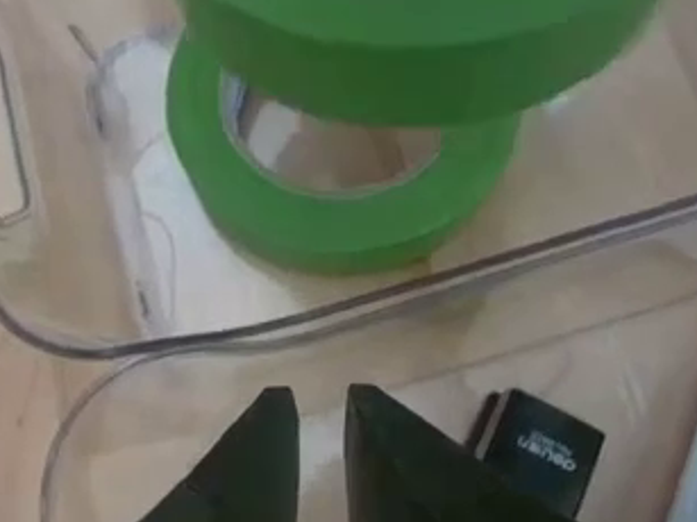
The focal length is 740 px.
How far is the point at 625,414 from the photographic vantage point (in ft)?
0.830

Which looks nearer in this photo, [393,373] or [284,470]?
[284,470]

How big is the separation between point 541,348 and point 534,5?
13.5 cm

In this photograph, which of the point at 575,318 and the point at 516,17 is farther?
the point at 575,318

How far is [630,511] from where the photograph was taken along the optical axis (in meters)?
0.244

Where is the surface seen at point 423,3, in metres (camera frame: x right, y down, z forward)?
(0.015, -0.052, 0.155)

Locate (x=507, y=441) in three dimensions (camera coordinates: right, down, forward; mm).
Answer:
(43, 50, 210)

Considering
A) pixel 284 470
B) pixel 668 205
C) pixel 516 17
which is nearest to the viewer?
pixel 284 470

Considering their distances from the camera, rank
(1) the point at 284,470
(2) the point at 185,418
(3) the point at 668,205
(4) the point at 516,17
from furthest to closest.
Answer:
1. (3) the point at 668,205
2. (2) the point at 185,418
3. (4) the point at 516,17
4. (1) the point at 284,470

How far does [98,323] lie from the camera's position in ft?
0.854

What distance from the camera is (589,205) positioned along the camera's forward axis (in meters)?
0.275

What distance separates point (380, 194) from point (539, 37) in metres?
0.097

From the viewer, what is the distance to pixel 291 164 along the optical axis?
0.916ft

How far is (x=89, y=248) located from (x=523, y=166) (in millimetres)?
163

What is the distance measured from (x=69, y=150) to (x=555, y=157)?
18.4 centimetres

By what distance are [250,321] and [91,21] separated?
0.481 ft

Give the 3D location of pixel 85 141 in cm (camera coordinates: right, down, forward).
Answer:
(-10.4, -4.7, 28.3)

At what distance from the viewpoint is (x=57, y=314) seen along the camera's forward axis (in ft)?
0.856

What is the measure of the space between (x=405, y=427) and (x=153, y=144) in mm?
219

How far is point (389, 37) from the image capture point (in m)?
0.154

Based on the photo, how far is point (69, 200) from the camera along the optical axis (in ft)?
0.902

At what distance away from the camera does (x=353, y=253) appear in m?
0.244

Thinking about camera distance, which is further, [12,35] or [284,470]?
[12,35]
